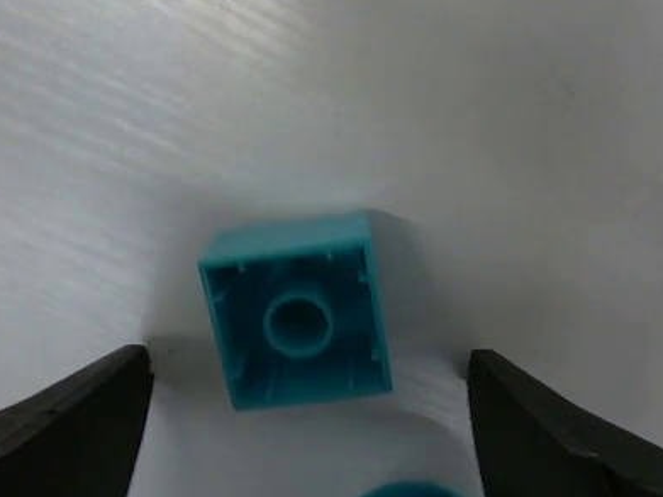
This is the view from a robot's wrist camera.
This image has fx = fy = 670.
How far the fingers are from the small teal brick @ column 294, row 309? (Unit: centimeters)
It's 2.4 centimeters.
